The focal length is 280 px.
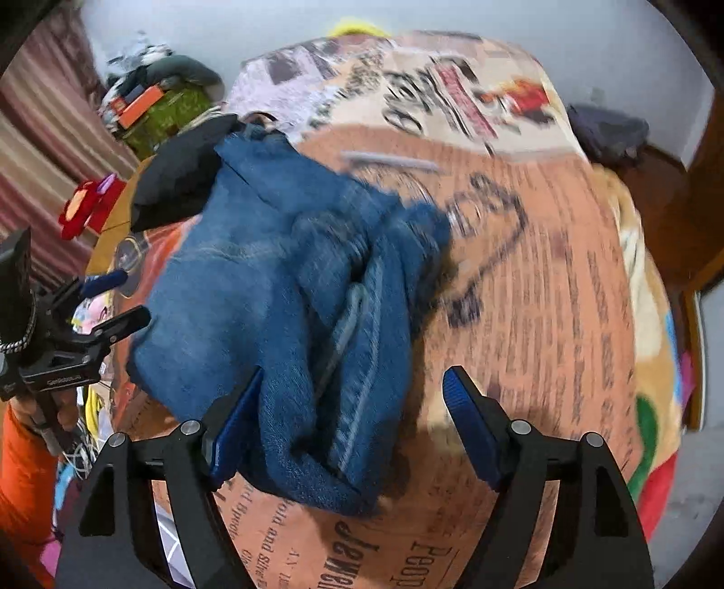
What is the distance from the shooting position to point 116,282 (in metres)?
0.209

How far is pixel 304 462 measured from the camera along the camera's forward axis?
0.302ft

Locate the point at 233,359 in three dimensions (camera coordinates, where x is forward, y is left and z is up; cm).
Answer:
(12.9, 6.0, -2.9)

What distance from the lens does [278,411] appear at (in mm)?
97

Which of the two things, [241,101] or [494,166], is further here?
[241,101]

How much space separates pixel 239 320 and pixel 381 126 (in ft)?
0.996

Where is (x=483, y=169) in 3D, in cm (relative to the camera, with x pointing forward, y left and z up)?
(28.0, -15.5, 15.5)

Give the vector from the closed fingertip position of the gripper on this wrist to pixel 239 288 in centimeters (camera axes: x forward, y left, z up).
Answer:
(2.0, 6.6, 4.3)

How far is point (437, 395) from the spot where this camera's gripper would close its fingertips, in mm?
49

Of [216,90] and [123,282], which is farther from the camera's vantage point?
[216,90]

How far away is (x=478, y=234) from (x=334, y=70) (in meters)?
0.549

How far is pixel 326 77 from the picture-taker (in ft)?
1.549

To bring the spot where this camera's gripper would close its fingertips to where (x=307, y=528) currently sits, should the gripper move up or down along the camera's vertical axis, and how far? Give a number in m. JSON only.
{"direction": "down", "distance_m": 0.085}

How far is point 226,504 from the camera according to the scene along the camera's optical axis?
12.5 centimetres

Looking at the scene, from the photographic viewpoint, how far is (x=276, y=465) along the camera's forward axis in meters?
0.087

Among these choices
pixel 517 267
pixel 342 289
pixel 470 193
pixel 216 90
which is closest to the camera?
pixel 342 289

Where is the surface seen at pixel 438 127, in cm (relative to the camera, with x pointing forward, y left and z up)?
(31.2, -11.5, 23.2)

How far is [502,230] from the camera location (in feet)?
0.673

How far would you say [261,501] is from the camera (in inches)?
4.89

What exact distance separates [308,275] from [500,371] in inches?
4.72

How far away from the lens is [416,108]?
328 mm

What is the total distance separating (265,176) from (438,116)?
0.279 metres

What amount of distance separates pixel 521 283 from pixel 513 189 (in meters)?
0.150

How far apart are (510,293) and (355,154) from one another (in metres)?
0.236

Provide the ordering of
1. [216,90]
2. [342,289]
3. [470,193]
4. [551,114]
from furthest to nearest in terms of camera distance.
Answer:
[216,90], [551,114], [470,193], [342,289]

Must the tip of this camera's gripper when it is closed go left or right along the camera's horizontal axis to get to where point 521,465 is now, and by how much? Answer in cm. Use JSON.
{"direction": "right", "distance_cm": 4.2}

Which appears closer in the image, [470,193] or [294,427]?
[294,427]
